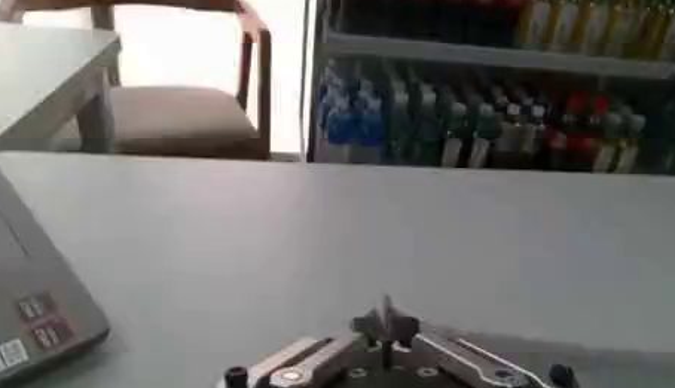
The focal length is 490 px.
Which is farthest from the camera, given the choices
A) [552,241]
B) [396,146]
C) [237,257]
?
[396,146]

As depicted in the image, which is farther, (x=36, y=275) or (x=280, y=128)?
(x=280, y=128)

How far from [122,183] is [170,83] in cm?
145.0

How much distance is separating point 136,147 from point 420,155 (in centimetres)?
67.3

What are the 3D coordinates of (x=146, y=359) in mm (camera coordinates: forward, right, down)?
(242, -94, 81)

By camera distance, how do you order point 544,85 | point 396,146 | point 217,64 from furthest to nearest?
point 217,64, point 544,85, point 396,146

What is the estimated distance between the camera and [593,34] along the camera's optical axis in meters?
1.149

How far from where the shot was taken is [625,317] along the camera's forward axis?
29.7 cm

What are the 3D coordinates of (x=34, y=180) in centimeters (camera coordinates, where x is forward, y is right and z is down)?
(37.1, -22.5, -1.0)

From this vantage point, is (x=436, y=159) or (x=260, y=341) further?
(x=436, y=159)

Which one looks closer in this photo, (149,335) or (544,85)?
(149,335)

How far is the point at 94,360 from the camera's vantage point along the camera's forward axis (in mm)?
239

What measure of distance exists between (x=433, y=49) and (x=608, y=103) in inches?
24.33

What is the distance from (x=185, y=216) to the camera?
1.144 ft

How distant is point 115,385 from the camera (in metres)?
0.228

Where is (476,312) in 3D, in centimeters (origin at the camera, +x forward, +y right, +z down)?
(29.0, 8.3, 7.1)

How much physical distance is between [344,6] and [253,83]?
0.519 metres

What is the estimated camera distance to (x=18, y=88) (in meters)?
0.522

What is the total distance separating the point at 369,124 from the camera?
3.912 feet

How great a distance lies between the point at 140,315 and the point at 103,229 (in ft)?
0.290

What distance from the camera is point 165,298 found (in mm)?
279

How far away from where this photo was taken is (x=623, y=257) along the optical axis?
1.153 feet

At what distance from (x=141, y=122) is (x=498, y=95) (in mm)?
900
